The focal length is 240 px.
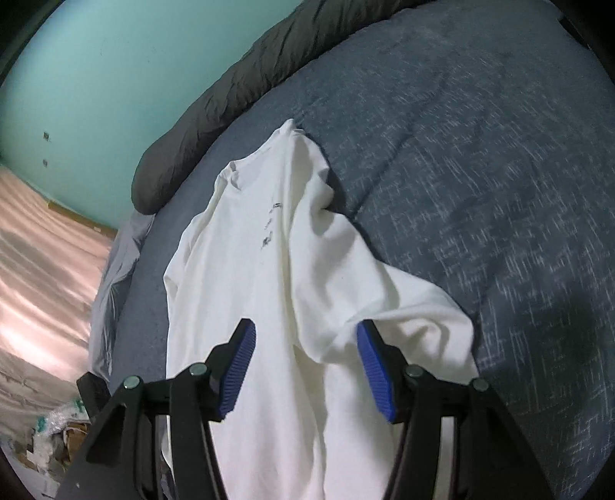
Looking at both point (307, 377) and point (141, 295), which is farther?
point (141, 295)

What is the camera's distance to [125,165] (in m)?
1.06

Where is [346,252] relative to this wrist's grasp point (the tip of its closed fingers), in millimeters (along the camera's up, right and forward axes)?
(44, 28, 39)

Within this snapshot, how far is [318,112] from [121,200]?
166.5cm

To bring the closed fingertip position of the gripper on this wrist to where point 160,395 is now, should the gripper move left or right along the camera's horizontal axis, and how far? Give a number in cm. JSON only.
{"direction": "left", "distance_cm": 5.5}

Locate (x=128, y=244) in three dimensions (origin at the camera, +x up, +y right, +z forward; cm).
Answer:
(10.5, -99.9, 105.5)

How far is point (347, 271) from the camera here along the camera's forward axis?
0.531 ft

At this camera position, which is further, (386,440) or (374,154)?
(374,154)

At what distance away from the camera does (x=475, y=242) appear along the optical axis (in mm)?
122

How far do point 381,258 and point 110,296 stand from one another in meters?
1.16

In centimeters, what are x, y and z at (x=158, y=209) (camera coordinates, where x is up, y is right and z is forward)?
(26.9, -74.8, 100.7)

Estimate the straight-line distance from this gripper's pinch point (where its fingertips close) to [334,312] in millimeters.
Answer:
30

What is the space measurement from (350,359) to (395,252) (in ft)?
0.26

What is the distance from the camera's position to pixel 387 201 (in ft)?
0.59

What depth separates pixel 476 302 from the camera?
110 millimetres

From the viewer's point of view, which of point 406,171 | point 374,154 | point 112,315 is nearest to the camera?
point 406,171

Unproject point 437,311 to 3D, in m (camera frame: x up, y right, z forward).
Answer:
(-0.025, 0.069, 0.107)

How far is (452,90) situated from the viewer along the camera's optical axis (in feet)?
0.55

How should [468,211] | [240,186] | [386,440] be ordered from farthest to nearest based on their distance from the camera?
[240,186], [468,211], [386,440]

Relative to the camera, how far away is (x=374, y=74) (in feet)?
0.93

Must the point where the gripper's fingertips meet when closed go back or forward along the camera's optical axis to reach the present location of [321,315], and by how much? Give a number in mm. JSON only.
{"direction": "forward", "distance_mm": 24}

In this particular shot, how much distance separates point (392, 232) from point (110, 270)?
153.2 cm

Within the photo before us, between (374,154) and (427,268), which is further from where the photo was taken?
(374,154)

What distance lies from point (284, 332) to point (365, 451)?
0.10 meters

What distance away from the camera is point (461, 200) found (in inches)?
5.40

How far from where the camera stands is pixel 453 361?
99 mm

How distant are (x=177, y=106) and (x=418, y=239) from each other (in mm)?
1253
